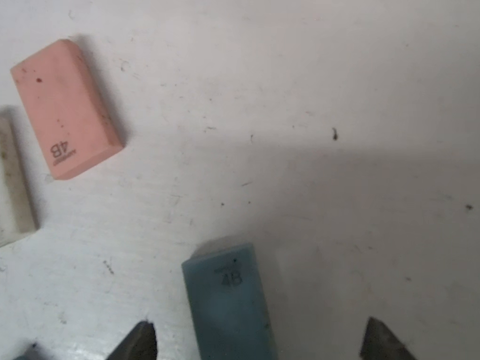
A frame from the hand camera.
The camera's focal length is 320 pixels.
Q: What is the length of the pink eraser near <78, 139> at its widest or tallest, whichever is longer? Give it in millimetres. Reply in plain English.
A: The physical length of the pink eraser near <78, 139> comes to roughly 45 millimetres.
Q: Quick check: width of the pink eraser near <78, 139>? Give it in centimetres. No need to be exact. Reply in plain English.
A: Width-wise, the pink eraser near <78, 139> comes in at 3 centimetres.
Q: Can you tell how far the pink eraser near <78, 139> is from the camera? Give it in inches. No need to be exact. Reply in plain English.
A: The camera is separated from the pink eraser near <78, 139> by 5 inches.
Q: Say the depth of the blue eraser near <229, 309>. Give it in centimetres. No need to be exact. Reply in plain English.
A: The distance between the lens and the blue eraser near <229, 309> is 11 centimetres.
